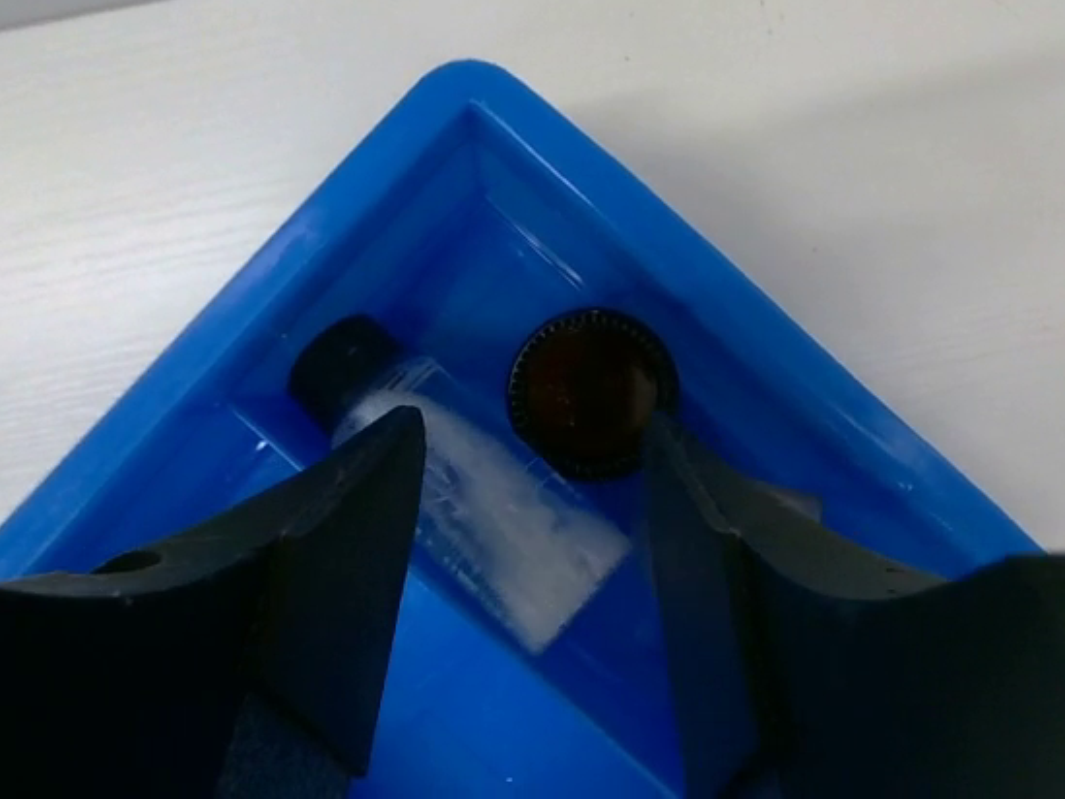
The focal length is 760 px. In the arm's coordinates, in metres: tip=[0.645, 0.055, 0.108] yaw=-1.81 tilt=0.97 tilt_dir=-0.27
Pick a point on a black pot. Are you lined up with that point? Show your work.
Black pot: pixel (590, 386)
Where the gripper would land if lowered straight down: (529, 421)
Error right in the picture ≈ 0.015 m
Error up in the picture ≈ 0.009 m
Picture right, in the arm's axes = (cos(yaw), sin(yaw)) = (cos(-1.81), sin(-1.81)) = (-0.237, -0.972)
Picture up, in the arm's axes = (-sin(yaw), cos(yaw)) = (0.972, -0.237)
Move = error right * picture right + error up * picture up = 0.015 * (-0.237, -0.972) + 0.009 * (0.972, -0.237) = (0.005, -0.017) m
Target = tip + move = (0.645, 0.055) + (0.005, -0.017) = (0.650, 0.038) m
Length of the move = sqrt(0.005^2 + (-0.017)^2) = 0.018 m
Lined up (within 0.02 m)? 0.018 < 0.02, so yes
